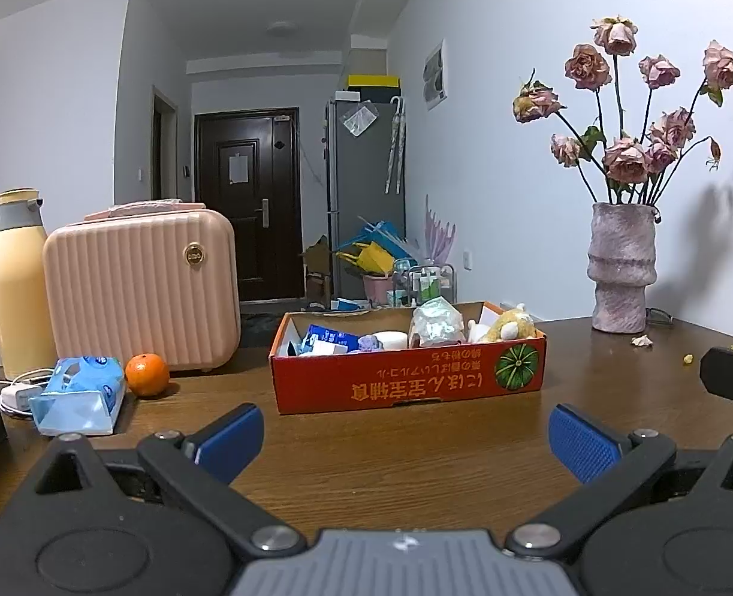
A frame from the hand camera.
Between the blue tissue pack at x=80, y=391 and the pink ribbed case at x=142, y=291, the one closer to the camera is the blue tissue pack.
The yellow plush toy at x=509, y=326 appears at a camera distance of 521 mm.
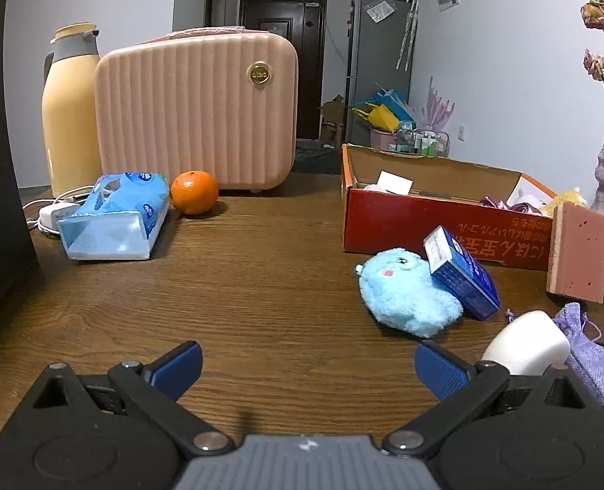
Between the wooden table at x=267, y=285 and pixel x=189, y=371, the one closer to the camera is pixel x=189, y=371.
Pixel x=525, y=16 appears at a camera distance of 938 mm.
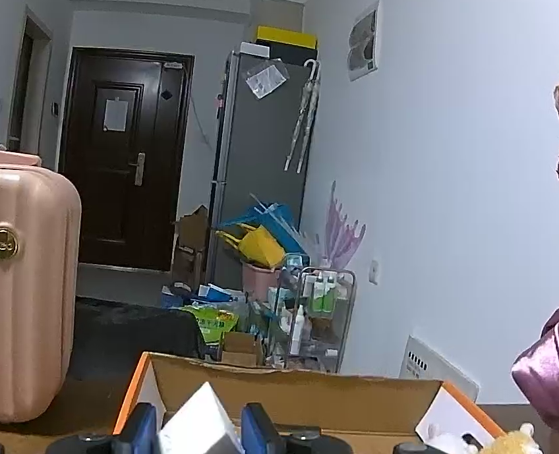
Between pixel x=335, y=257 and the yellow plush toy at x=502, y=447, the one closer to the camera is the yellow plush toy at x=502, y=447.
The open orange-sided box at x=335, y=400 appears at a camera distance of 494 mm.
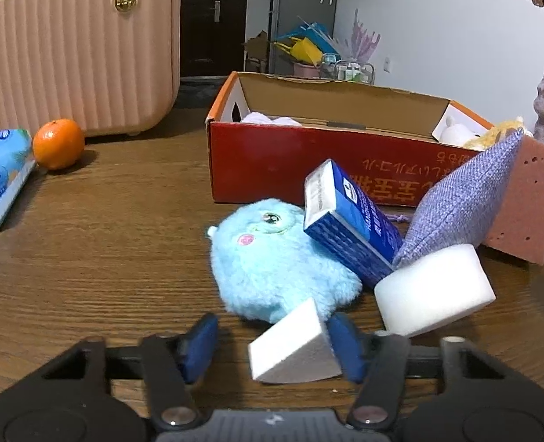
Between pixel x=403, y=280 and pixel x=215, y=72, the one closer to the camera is pixel x=403, y=280.
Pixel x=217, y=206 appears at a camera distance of 269 mm.
